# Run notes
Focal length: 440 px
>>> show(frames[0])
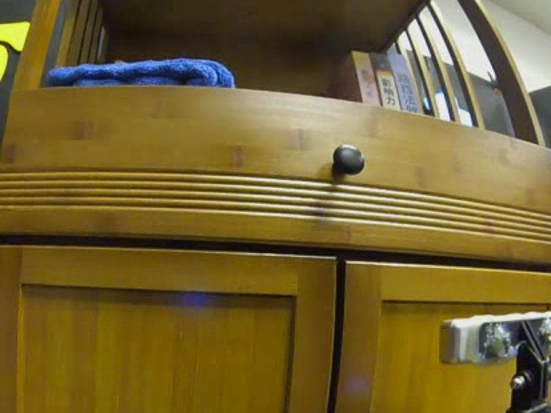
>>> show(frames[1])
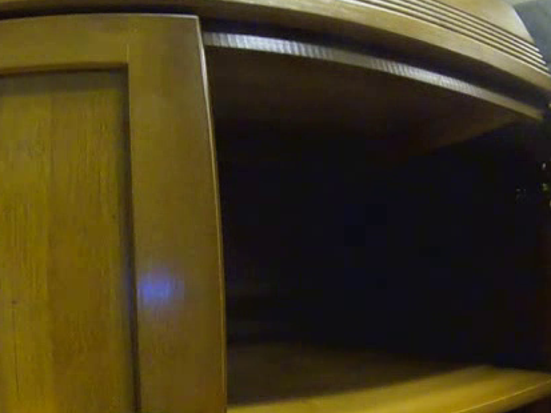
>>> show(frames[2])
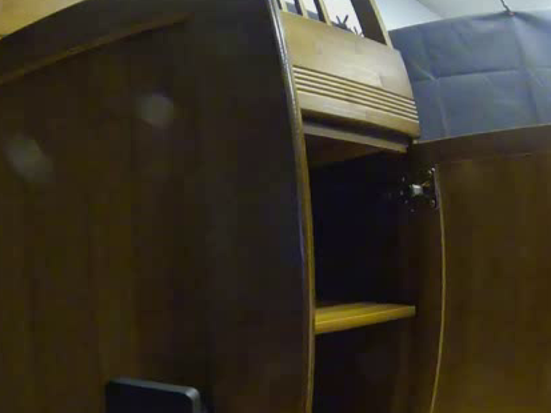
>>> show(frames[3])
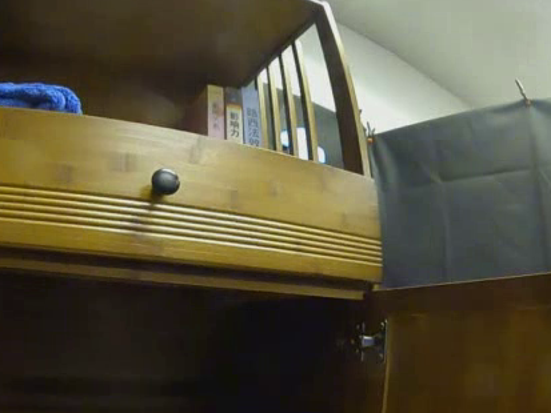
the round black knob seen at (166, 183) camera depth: 38.4 cm
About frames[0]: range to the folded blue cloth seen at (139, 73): 41.4 cm
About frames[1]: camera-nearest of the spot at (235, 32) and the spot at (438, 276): the spot at (235, 32)
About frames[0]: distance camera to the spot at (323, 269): 34.1 cm
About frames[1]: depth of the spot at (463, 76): 25.5 cm
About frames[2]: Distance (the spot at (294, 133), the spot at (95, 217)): 8.1 cm
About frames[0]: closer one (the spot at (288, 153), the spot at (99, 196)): the spot at (99, 196)
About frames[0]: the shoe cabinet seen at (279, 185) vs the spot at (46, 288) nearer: the spot at (46, 288)
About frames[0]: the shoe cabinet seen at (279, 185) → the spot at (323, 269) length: 8.4 cm
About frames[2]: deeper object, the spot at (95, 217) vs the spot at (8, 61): the spot at (8, 61)
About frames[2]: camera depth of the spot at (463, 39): 136.3 cm
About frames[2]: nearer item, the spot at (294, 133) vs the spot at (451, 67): the spot at (294, 133)
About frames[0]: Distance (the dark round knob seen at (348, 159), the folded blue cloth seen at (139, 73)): 23.3 cm
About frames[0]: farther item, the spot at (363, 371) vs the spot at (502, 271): the spot at (502, 271)
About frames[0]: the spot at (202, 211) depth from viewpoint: 32.8 cm
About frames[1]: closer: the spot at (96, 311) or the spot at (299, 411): the spot at (96, 311)
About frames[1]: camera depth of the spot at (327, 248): 58.6 cm
